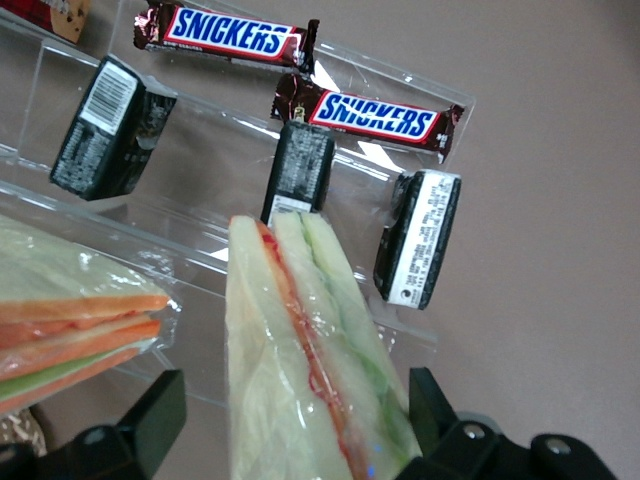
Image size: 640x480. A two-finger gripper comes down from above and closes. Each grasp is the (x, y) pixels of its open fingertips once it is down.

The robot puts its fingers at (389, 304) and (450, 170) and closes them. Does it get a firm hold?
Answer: Yes

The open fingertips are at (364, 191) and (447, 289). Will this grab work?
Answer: Yes

